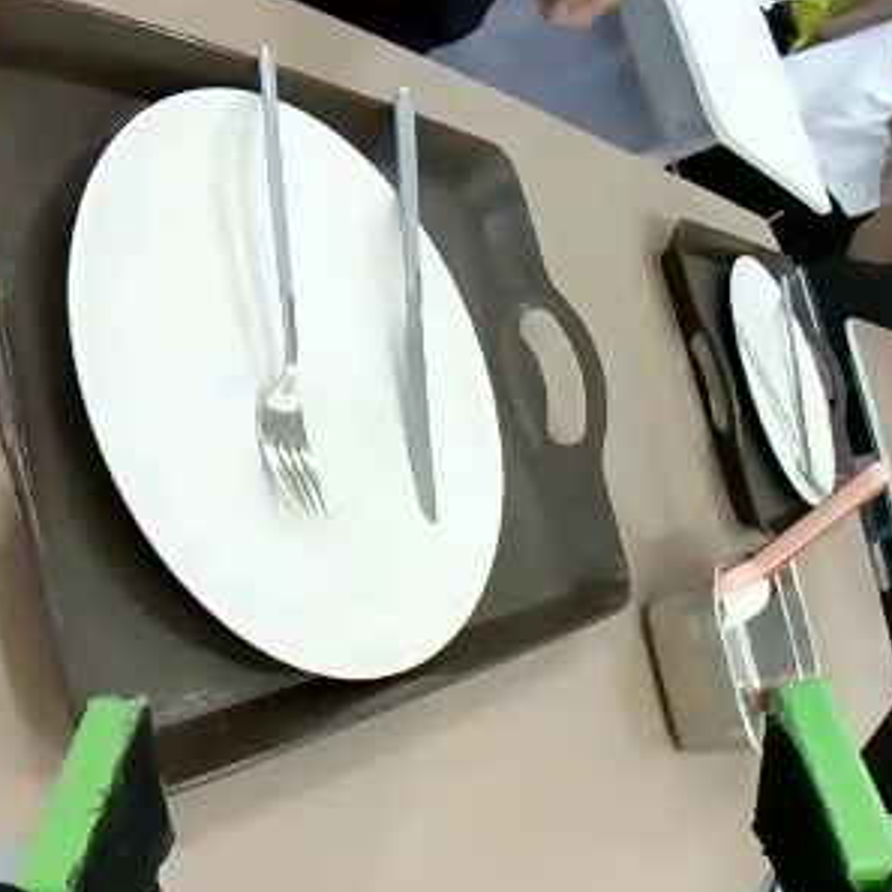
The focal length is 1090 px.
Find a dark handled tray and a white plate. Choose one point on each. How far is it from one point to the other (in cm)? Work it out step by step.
Dark handled tray: at (58, 70), depth ≈ 39.7 cm
White plate: at (358, 593), depth ≈ 44.0 cm
Difference across the image ≈ 23.9 cm
Depth difference = 44.0 - 39.7 = 4.3 cm
Total distance = √(difference across the image² + depth difference²) = √(23.9² + 4.3²) = 24.3 cm
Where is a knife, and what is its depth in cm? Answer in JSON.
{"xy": [403, 112], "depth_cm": 54.0}
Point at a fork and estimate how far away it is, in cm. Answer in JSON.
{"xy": [283, 430], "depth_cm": 43.4}
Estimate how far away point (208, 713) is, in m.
0.38
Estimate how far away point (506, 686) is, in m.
0.54
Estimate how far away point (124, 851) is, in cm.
12.1
